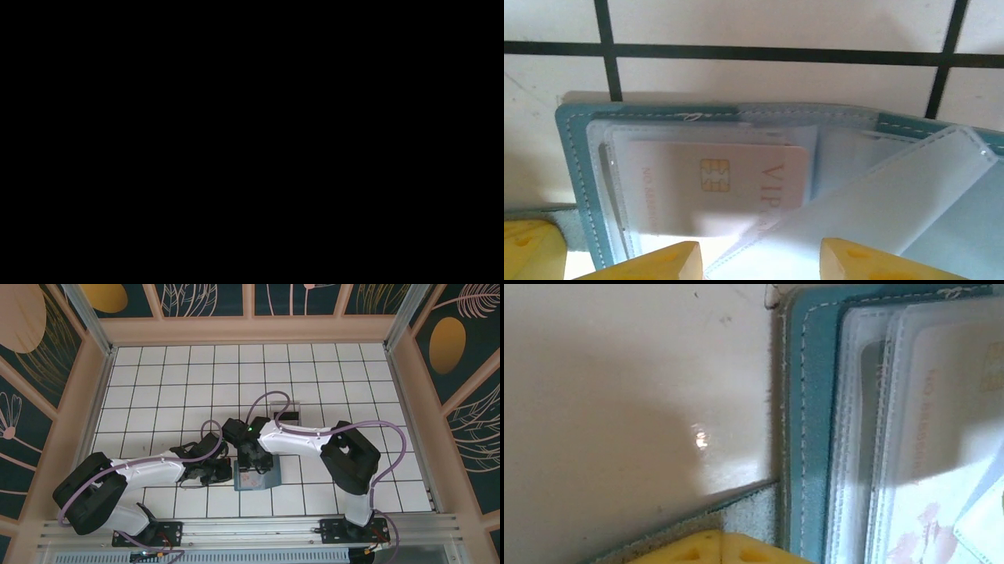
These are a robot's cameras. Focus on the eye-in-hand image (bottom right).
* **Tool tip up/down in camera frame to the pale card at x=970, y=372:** up
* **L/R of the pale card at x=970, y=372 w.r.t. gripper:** right
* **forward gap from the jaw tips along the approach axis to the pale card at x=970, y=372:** 21 mm
